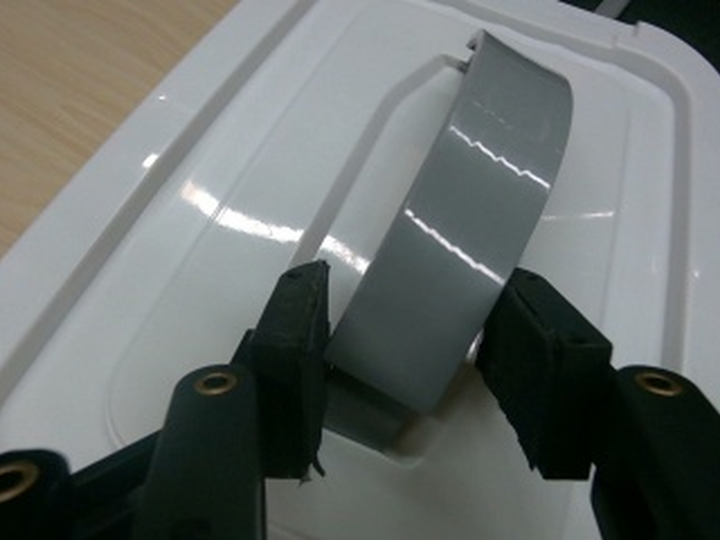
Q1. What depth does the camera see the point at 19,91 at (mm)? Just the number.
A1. 306

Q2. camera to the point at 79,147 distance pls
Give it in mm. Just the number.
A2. 290

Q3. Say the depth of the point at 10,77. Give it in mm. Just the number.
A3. 311

